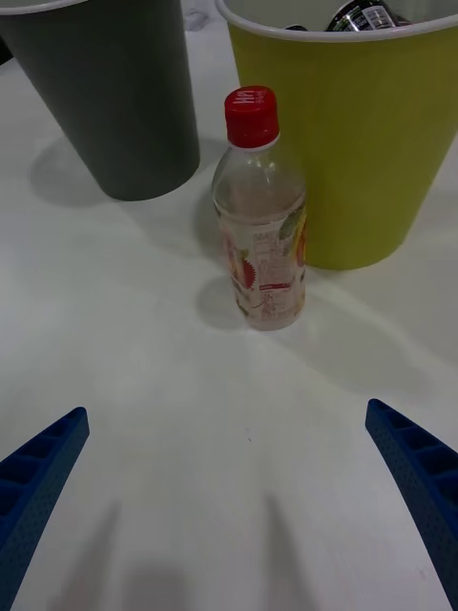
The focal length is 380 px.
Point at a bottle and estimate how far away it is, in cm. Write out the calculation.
Position in the image: (260, 204)
Edges: (218, 217), (305, 198)
Size in the image = √((305 - 218)² + (217 - 198)²) = 89 px
True size ≈ 6.1 cm
Depth = focal length × true size / size in the image = 380 × 6.1 / 89 = 26.0 cm
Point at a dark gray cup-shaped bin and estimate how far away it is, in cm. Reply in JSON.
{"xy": [123, 88], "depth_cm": 38.0}
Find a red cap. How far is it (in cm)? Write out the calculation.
Position in the image: (248, 117)
Edges: (248, 86), (255, 147)
Size in the image = √((255 - 248)² + (147 - 86)²) = 61 px
True size ≈ 3.5 cm
Depth = focal length × true size / size in the image = 380 × 3.5 / 61 = 21.8 cm
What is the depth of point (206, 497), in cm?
28.5
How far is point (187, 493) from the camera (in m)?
0.29
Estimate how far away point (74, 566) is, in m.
0.27
